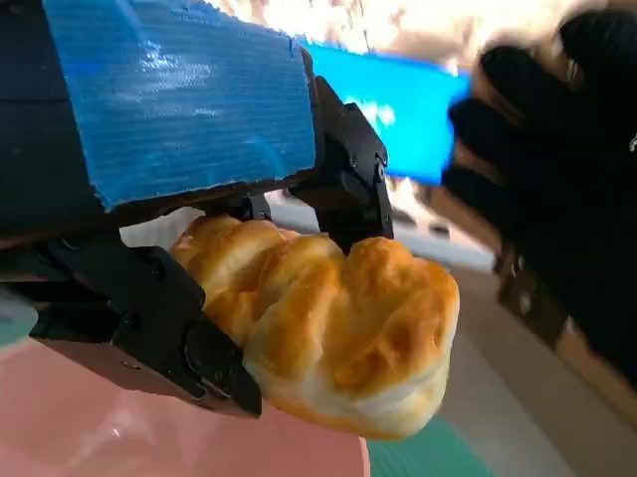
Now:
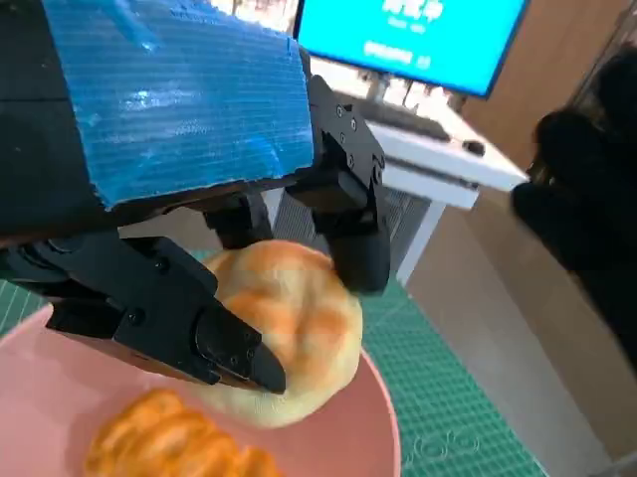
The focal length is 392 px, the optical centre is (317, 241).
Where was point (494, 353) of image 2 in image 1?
[493, 443]
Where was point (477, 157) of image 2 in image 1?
[444, 239]
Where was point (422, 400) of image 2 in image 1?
[410, 461]
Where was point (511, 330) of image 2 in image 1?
[507, 417]
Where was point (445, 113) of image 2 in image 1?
[412, 202]
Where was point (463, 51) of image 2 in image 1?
[419, 148]
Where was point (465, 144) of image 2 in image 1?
[432, 229]
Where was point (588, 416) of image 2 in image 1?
out of view
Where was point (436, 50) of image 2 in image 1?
[395, 148]
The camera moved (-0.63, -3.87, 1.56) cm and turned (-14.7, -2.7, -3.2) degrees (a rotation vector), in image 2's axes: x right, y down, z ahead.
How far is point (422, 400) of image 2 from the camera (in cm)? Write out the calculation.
Same point in image 1: (410, 461)
Lens distortion: small
Without the rotation = (410, 461) rotated by (14.7, 2.7, 3.2) degrees = (411, 349)
Disparity in y = 349 - 400 = -51 px
Pixels from centre = 349 - 241 = 108 px
Depth = (focal length * move down - pixels from centre * move ahead) / disparity = (392 * (-3.87) - 108 * 1.56) / (-51) = (-1517.04 - 168.48) / (-51) = -1685.52 / (-51) = 33.0 cm
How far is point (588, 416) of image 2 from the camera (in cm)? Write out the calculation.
Same point in image 1: out of view, so can't triangulate
Estimated depth ~ 134.1 cm
